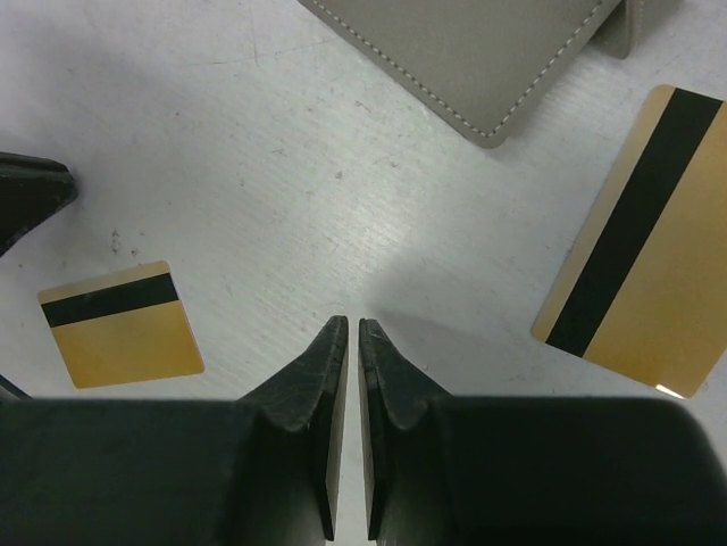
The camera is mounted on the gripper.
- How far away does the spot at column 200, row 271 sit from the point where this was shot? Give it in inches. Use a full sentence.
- The spot at column 200, row 271 is at a depth of 7.4in.
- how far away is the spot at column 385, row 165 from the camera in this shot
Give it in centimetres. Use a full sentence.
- From the viewpoint of this photo, the spot at column 385, row 165 is 15.4cm away.
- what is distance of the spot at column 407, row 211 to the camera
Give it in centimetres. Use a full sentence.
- Along the camera's viewing axis, the spot at column 407, row 211 is 15.6cm out.
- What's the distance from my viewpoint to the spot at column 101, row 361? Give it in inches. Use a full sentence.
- In this image, the depth of the spot at column 101, row 361 is roughly 8.7in.
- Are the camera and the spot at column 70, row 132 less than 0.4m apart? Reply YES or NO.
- YES
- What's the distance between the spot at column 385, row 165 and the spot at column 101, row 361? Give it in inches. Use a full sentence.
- The 3D distance between the spot at column 385, row 165 and the spot at column 101, row 361 comes to 6.8in.
